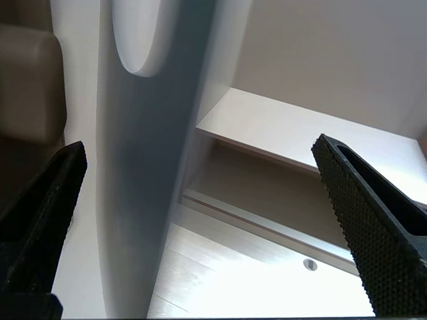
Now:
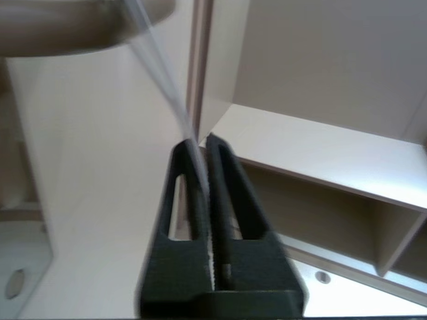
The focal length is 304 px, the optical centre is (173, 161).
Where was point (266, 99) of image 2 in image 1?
[266, 86]
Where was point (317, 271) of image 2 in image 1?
[305, 258]
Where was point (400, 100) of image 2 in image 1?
[400, 94]
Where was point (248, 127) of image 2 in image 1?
[247, 113]
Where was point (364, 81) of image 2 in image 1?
[366, 73]
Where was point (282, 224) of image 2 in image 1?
[274, 211]
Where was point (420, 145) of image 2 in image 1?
[415, 140]
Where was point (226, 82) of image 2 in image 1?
[228, 65]
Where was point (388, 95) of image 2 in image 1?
[389, 88]
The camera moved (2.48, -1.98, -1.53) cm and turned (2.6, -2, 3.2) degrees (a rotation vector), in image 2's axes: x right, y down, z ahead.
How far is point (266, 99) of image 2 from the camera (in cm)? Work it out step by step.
Match in image 1: (266, 86)
Lens distortion: small
Without the rotation = (266, 86) rotated by (-2.6, 2, -3.2) degrees = (273, 94)
Shift in x = 273 - 266 = 7 px, too small to triangulate
Depth ~ 126.3 cm
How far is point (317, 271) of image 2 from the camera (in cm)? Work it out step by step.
Match in image 1: (305, 258)
Lens distortion: small
Without the rotation = (305, 258) rotated by (-2.6, 2, -3.2) degrees = (326, 267)
Shift in x = 326 - 317 = 9 px, too small to triangulate
Depth ~ 111.4 cm
